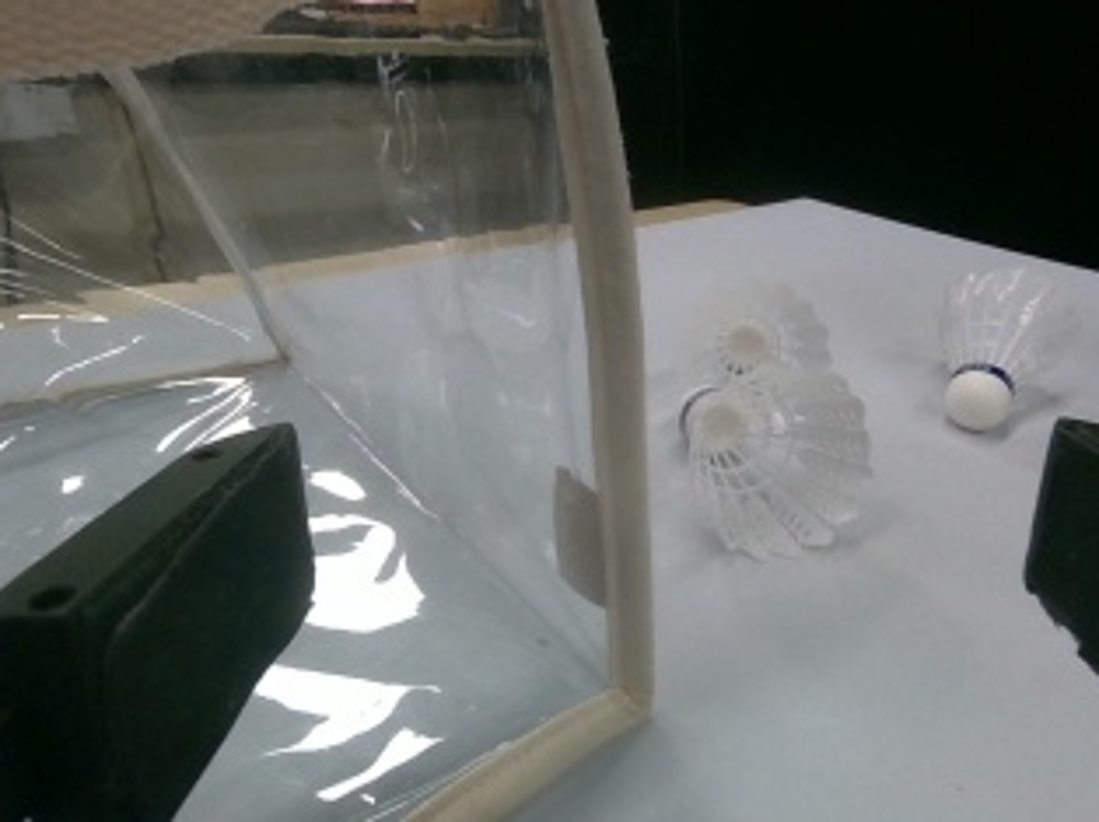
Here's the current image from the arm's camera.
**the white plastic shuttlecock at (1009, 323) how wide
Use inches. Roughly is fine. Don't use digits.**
two inches

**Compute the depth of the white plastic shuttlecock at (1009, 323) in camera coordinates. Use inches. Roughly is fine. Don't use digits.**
thirteen inches

